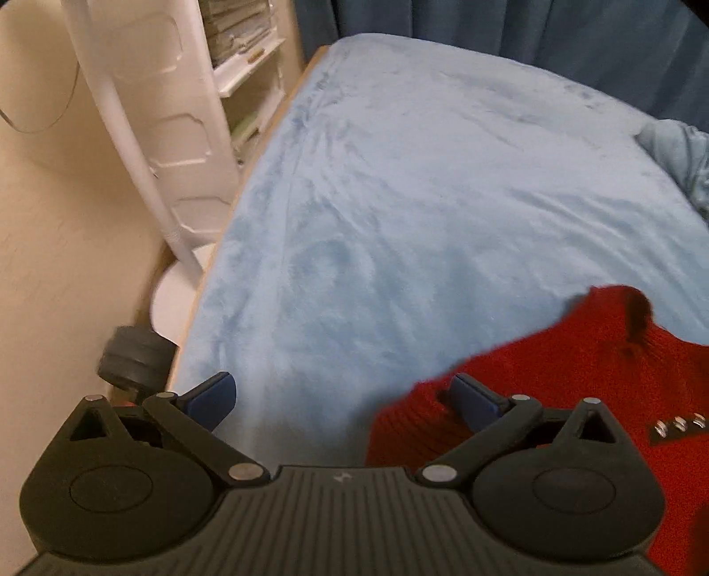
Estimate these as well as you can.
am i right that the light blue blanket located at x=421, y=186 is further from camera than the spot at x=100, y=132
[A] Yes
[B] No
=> [B]
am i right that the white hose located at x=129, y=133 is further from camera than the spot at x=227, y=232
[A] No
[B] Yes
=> [B]
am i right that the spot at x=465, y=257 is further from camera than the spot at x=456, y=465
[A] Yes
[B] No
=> [A]
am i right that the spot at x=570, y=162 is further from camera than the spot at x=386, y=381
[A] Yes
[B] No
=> [A]
